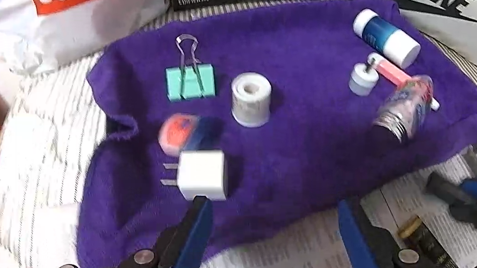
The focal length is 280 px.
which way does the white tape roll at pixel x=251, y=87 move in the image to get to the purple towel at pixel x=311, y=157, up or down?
down
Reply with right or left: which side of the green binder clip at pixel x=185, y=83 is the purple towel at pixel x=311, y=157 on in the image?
right
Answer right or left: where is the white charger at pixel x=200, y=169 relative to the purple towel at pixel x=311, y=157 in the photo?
left
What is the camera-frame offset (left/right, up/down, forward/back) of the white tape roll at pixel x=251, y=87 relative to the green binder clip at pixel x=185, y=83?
0.060 m right; 0.008 m down; 0.018 m back
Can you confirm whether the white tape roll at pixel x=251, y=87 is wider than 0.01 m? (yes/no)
yes
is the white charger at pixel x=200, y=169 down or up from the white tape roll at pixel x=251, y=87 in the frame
down
